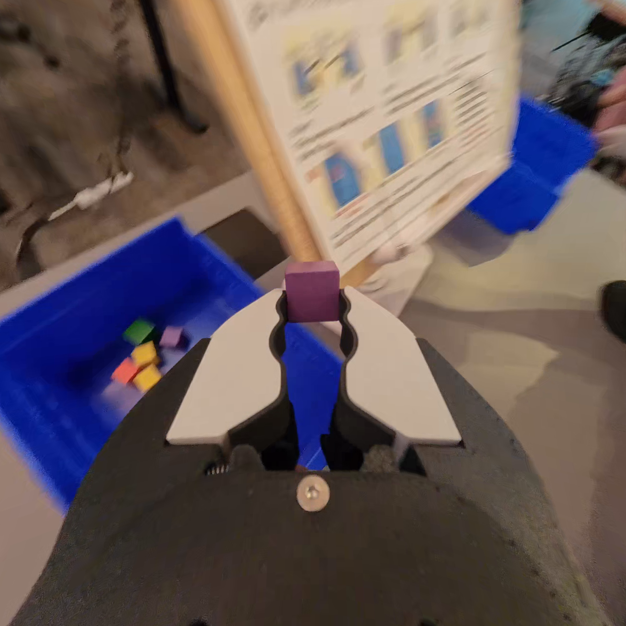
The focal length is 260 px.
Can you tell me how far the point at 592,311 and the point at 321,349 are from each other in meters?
0.500

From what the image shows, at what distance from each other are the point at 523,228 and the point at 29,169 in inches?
79.75

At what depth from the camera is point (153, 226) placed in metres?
0.401

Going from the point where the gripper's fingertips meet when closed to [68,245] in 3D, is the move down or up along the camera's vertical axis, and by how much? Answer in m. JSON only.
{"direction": "up", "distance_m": 0.287}

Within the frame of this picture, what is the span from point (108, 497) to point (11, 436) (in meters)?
0.235

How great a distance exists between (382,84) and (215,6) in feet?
0.383

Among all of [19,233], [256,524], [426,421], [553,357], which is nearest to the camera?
[256,524]

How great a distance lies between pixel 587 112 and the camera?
6.784 ft

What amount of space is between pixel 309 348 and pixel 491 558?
229mm

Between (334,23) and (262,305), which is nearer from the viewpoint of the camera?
(262,305)

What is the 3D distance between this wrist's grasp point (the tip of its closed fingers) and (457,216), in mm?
475

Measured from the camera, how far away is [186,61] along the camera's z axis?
1.840 metres

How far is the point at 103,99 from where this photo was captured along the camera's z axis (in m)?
1.567

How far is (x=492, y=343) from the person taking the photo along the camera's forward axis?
393mm

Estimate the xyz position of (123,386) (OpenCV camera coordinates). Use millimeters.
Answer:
(-222, 86, 307)

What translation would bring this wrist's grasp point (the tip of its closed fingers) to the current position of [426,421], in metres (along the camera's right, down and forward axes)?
(0.028, 0.038, -0.077)

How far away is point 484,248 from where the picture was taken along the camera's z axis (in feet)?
1.541

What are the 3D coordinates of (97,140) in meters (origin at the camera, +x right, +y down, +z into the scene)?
(-1.172, -0.938, 1.428)

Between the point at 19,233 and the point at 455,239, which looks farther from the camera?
the point at 19,233

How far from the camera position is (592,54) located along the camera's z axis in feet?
8.087

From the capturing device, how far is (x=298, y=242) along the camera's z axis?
179 millimetres

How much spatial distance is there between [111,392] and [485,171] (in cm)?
47.1

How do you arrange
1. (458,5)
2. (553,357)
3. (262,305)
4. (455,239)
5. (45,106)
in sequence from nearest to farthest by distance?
(262,305) < (458,5) < (553,357) < (455,239) < (45,106)

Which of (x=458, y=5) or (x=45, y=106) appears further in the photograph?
(x=45, y=106)

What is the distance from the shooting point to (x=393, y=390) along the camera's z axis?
0.241ft

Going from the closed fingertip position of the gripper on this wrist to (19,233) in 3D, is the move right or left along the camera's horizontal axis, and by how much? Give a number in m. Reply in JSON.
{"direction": "left", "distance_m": 1.282}

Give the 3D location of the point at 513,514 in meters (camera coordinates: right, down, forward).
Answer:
(0.038, 0.038, 0.049)
